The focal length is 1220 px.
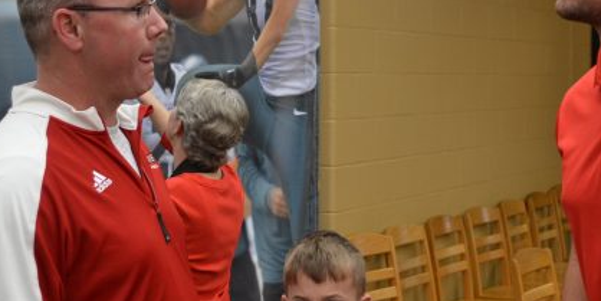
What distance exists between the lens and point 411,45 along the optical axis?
19.5ft

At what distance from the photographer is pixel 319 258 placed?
9.43ft

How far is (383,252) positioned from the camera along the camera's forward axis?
5380 mm

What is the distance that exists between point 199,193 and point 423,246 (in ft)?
9.64

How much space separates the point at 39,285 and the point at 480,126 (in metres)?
5.35

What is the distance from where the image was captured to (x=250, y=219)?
4.61 meters

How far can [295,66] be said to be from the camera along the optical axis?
4878 millimetres

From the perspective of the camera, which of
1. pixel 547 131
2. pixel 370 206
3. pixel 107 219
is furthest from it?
pixel 547 131

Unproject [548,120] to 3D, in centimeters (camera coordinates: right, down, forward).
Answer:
(161, -19, 784)

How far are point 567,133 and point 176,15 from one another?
229 cm

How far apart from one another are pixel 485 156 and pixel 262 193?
2.48 metres

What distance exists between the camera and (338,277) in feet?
9.37

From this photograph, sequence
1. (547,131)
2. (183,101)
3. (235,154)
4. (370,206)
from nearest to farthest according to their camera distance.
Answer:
(183,101) → (235,154) → (370,206) → (547,131)

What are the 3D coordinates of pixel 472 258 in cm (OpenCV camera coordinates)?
(89, 56, 631)

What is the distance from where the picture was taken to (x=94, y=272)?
175 centimetres

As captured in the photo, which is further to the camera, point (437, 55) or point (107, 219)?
point (437, 55)

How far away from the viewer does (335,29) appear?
5275mm

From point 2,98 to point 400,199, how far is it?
284 centimetres

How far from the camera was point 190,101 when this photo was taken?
3068 millimetres

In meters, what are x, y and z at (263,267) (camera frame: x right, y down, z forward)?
(-0.14, 0.44, 4.61)

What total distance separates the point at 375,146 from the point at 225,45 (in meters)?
1.41

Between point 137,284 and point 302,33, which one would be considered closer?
point 137,284

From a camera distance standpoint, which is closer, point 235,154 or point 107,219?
point 107,219
